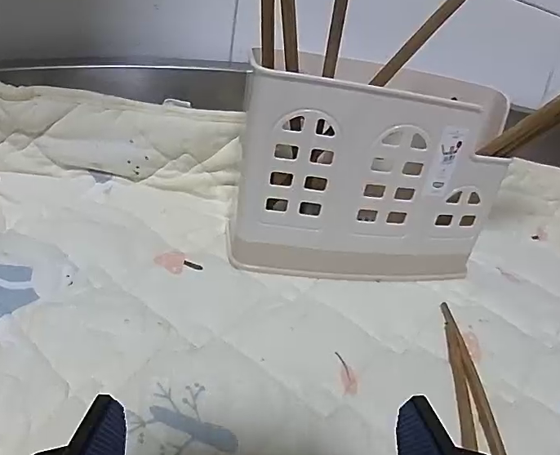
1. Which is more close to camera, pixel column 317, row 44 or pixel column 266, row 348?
Pixel column 266, row 348.
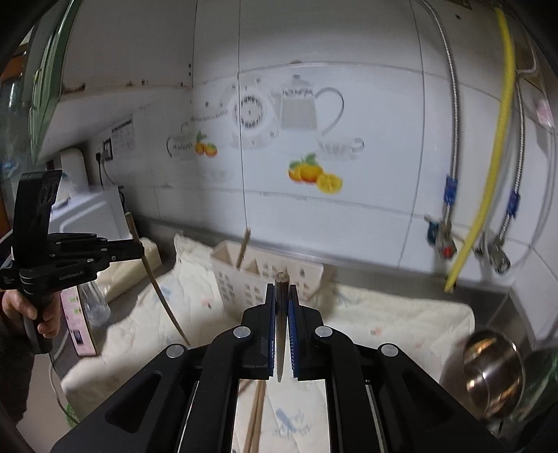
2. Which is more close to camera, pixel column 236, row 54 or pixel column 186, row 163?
Pixel column 236, row 54.
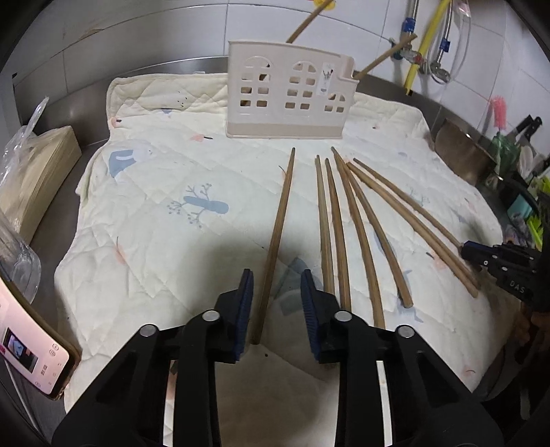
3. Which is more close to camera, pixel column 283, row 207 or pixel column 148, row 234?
Pixel column 148, row 234.
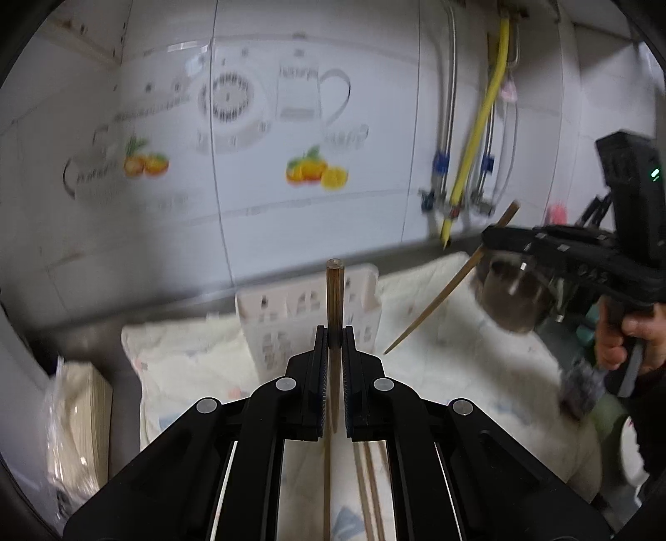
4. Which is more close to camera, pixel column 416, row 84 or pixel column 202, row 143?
Pixel column 202, row 143.
